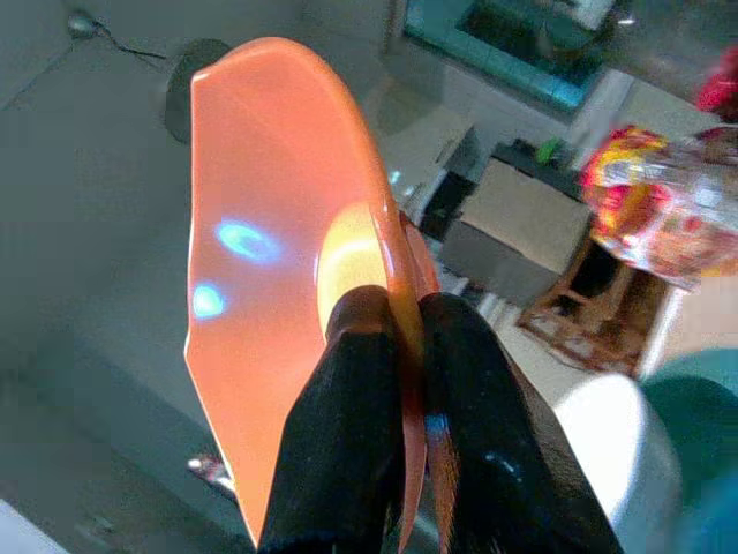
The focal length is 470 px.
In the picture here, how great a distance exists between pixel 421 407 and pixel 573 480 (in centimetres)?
2.9

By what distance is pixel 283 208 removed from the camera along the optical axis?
18.4cm

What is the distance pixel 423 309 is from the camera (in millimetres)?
86

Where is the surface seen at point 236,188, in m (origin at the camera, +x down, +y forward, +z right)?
(-0.032, 0.182, -0.050)

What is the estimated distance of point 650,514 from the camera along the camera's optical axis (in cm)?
24.0

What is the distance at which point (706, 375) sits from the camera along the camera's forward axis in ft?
0.956

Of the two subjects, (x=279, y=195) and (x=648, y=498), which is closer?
(x=279, y=195)

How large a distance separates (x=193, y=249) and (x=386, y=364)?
0.160m

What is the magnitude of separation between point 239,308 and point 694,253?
1.269ft

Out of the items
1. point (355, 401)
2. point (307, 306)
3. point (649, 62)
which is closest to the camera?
point (355, 401)

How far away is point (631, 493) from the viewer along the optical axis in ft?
0.779

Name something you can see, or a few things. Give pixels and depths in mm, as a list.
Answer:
- orange plate (294, 290): 203 mm

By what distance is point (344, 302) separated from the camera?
87 millimetres

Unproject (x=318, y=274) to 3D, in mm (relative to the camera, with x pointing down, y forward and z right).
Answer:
(1, 195, -20)

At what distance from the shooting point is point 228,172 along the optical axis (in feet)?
0.582

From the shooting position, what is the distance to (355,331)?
73 millimetres

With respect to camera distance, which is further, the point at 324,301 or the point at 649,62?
the point at 649,62

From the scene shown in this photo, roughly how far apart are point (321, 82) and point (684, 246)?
416mm
